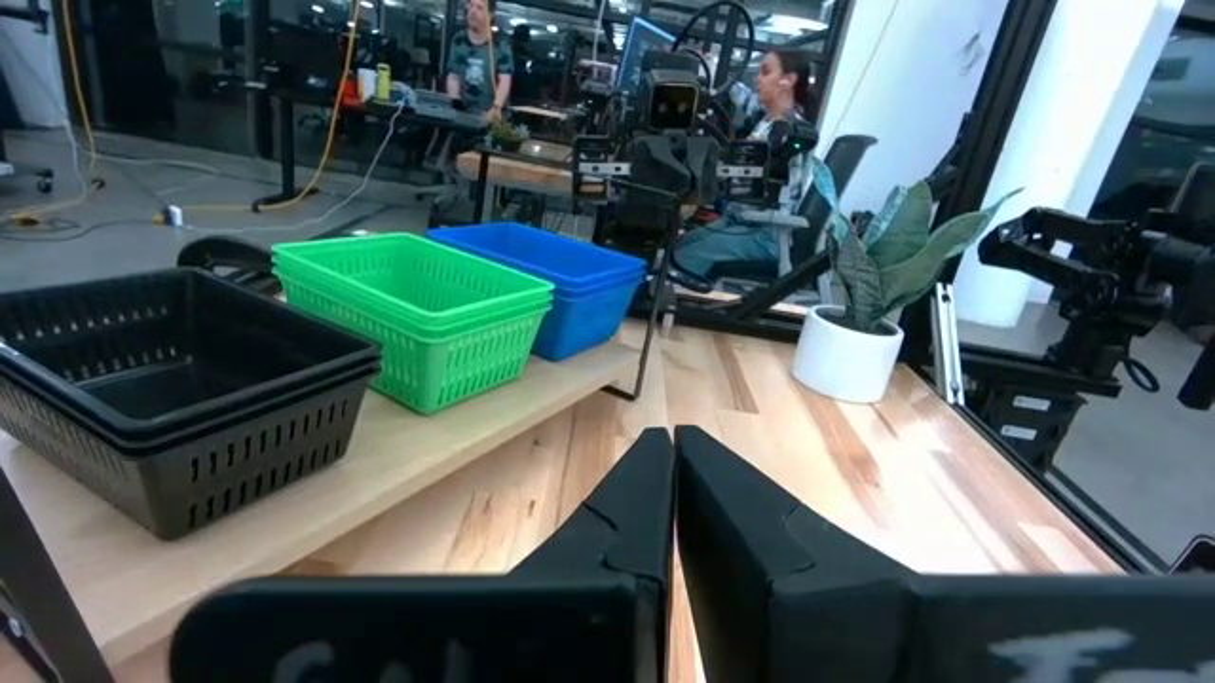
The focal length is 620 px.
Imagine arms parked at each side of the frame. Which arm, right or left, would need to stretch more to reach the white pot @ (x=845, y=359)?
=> Left
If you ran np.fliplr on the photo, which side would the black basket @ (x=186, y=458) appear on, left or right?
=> Right
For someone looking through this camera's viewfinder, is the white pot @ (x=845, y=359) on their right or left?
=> Right
